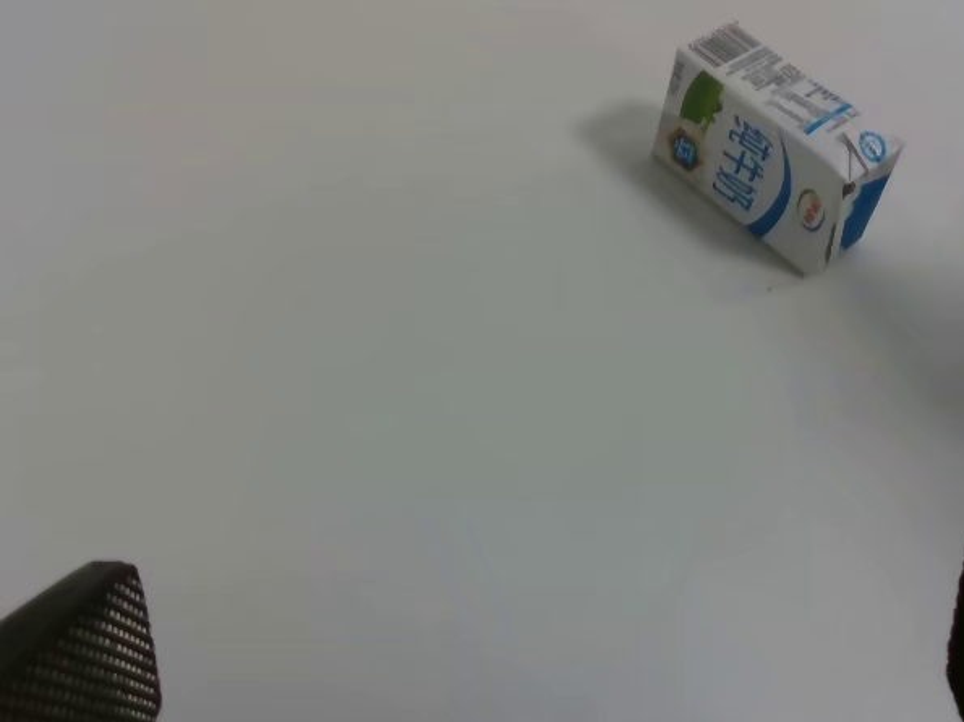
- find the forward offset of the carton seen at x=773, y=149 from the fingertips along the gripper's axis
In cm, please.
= 33.9
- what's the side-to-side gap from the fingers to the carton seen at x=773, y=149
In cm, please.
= 11.0 right
